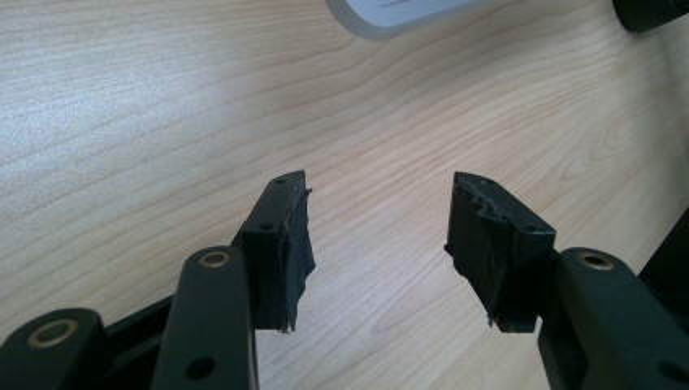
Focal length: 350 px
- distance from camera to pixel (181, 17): 0.13m
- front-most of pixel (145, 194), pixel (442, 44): Pixel (145, 194)
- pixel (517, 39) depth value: 0.23m
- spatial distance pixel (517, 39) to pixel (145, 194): 0.24m
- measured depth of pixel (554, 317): 0.07m
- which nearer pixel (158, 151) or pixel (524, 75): Pixel (158, 151)
